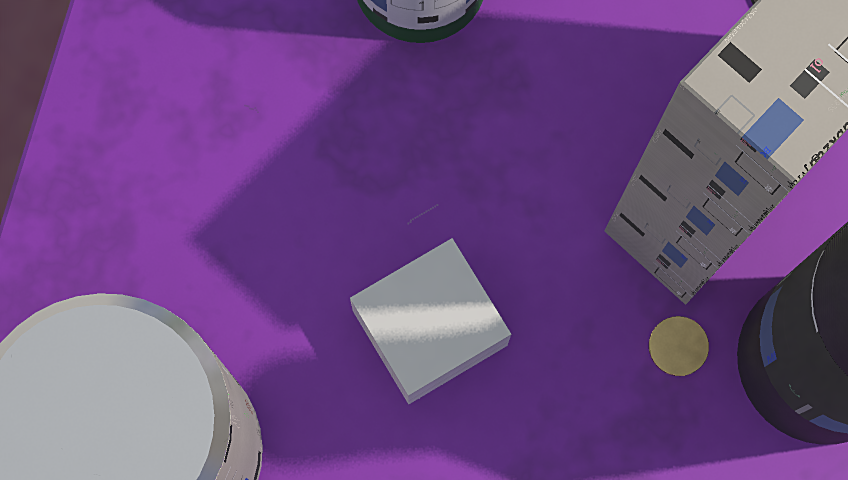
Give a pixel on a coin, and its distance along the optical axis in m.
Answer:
[678,346], 0.586 m

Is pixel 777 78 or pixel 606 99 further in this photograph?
pixel 606 99

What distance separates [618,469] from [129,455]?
18.6 cm

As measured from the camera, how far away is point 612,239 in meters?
0.596

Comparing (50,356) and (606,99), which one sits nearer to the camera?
(50,356)

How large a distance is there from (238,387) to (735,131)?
195 mm

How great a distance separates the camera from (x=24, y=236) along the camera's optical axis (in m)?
0.595

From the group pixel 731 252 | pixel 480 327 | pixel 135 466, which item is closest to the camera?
pixel 135 466

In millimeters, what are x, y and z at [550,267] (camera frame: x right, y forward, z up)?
(45, 593, -10)

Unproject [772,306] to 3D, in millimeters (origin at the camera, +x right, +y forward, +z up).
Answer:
(111, 535, -21)

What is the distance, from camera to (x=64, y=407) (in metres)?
0.472

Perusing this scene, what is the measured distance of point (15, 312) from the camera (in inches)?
23.20

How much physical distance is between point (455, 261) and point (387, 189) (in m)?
0.047

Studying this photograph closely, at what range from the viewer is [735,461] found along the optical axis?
0.579 m

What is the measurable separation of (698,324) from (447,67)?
129 millimetres

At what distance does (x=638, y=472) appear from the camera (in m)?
0.578

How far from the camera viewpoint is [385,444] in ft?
1.903

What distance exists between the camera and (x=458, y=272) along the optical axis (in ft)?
1.857
